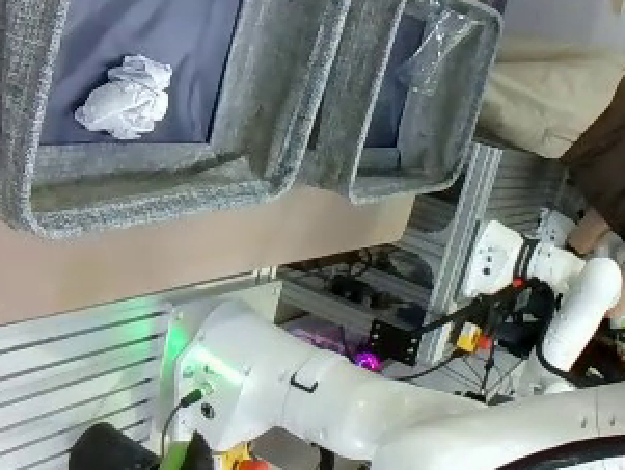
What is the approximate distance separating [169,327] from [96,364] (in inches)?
4.62

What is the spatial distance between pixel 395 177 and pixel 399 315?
1.316m

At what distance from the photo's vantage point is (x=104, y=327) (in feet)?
2.656

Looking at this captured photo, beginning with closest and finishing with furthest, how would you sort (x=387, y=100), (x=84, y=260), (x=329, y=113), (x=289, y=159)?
(x=84, y=260) < (x=289, y=159) < (x=329, y=113) < (x=387, y=100)

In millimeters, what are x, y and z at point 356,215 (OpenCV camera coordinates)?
(53, -24, 911)

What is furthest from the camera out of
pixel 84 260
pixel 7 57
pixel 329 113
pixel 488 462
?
pixel 488 462

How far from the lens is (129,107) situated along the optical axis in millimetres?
488

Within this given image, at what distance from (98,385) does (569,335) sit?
1.292 meters

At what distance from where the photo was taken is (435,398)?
85.9 cm

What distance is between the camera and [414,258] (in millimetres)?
2113

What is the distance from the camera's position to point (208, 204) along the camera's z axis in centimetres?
52.6

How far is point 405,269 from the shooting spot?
2.198 meters

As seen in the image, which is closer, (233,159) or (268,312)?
(233,159)

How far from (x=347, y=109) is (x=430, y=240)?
1425mm

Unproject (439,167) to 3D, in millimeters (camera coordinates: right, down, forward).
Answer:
(157, -85, 928)

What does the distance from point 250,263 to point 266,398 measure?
23.2 centimetres

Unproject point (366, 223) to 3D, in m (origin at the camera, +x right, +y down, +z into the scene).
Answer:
(0.067, -0.014, 0.941)

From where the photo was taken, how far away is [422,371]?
208.8 centimetres

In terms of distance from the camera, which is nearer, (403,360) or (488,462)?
(488,462)

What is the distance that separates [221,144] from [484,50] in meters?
0.414

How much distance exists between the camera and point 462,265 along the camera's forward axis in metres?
1.953

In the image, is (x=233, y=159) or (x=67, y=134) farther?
(x=233, y=159)

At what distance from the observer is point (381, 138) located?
873 millimetres
